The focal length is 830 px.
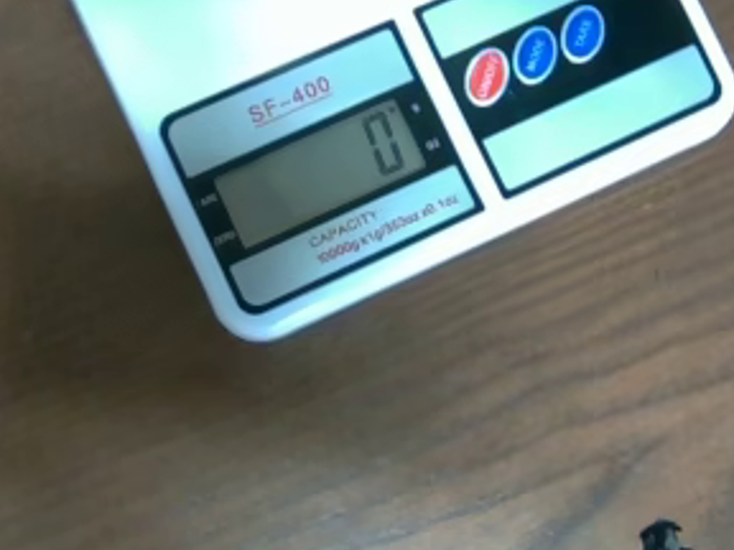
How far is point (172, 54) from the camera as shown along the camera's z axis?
0.691 feet

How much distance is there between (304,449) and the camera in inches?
8.41

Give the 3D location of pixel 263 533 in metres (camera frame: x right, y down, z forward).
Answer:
(-0.027, 0.066, 0.208)

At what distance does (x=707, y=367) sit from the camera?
0.23m

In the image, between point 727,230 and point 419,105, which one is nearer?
point 419,105

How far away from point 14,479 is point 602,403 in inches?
6.10

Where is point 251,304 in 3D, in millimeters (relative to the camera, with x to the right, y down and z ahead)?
(-29, 7, 206)

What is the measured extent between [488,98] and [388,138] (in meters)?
0.03

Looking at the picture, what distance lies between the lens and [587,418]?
22.3cm

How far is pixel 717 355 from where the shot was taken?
0.757 feet

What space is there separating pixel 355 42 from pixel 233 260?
0.07 meters

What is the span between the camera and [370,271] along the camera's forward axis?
212 mm

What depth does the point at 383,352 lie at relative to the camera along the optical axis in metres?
0.22

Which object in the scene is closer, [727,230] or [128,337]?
[128,337]

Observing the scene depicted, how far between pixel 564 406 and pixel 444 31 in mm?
103

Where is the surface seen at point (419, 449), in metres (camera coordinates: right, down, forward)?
(0.013, 0.045, 0.217)

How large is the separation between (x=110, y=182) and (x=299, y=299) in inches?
2.52

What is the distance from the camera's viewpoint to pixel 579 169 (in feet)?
0.73

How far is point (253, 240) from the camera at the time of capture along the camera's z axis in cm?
20.7

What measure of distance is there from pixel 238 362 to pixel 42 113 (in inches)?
3.54
